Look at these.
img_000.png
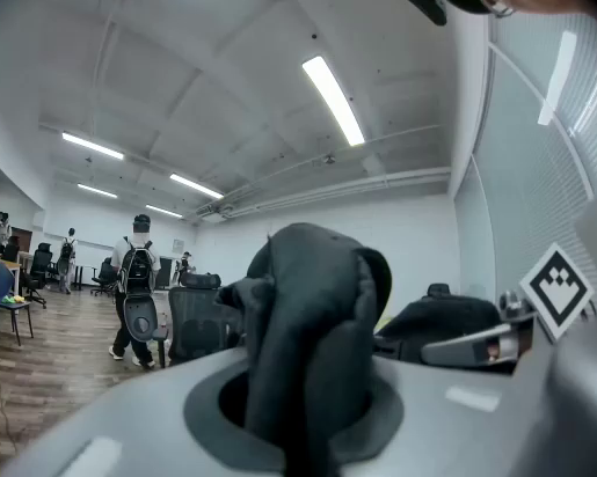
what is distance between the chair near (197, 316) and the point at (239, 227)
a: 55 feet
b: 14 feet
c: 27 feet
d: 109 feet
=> b
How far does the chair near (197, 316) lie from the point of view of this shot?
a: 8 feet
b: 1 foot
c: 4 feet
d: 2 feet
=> c
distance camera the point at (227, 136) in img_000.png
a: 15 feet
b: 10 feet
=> b
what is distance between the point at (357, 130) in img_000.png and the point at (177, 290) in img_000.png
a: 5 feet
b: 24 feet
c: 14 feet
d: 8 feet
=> d
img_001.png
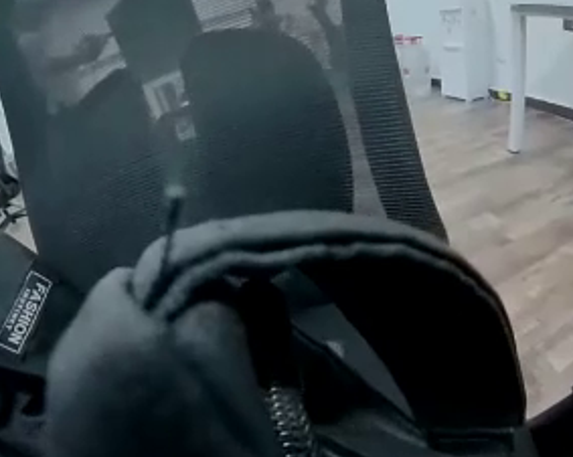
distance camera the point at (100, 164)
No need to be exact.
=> 1 foot
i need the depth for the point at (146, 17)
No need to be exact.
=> 1 foot
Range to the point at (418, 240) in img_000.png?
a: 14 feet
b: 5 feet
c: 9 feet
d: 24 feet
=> c
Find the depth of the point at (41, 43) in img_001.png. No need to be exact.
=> 1 foot
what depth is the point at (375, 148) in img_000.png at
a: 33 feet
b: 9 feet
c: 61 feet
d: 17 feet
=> b
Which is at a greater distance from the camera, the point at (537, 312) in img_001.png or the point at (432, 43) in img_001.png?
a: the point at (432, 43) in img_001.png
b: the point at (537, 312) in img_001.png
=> a
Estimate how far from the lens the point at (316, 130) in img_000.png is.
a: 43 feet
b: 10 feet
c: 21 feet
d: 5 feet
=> b
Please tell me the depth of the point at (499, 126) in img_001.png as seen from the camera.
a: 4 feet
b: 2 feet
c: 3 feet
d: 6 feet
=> d
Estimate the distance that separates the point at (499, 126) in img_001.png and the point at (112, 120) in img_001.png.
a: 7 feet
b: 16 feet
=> a
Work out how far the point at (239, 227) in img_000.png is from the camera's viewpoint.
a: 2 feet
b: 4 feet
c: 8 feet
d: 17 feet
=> d
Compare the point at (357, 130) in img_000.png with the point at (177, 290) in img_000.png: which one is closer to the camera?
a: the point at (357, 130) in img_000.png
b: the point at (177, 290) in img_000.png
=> b
